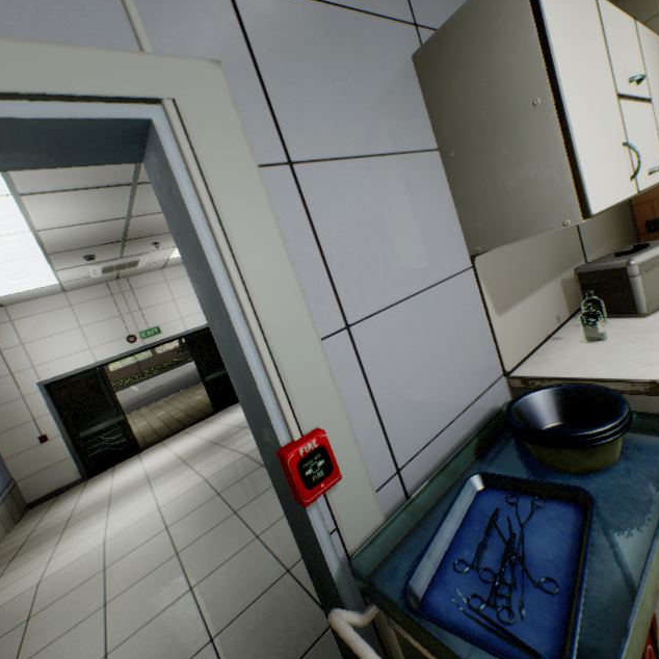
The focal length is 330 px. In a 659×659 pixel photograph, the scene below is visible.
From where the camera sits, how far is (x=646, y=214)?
2.75 meters

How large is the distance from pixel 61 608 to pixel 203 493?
1243mm

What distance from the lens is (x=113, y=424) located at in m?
7.62

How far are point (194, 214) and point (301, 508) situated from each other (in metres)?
0.79

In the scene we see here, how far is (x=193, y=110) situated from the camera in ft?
2.53

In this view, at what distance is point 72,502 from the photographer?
217 inches

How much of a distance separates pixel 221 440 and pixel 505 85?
5.47m

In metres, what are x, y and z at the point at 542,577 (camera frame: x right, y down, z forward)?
(0.46, 0.54, 0.73)

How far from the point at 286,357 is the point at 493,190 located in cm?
99

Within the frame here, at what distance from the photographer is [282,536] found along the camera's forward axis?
2.40m

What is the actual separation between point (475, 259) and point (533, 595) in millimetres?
1115

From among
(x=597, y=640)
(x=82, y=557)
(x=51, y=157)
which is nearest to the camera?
(x=597, y=640)

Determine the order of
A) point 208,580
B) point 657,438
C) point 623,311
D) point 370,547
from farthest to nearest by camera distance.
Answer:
point 208,580 → point 623,311 → point 657,438 → point 370,547

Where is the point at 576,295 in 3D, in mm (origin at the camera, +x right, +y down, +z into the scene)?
(1455, -199, 1959)

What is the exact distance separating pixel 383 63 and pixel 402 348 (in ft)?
3.33

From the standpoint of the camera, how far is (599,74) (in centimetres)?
121

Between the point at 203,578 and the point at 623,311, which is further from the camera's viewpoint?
the point at 203,578

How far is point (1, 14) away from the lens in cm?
61

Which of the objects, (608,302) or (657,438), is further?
(608,302)

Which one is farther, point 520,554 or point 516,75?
point 516,75

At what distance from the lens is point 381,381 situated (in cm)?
105

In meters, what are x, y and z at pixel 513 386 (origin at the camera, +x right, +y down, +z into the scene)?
(0.80, 0.24, 1.44)

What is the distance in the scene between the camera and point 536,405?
3.80ft
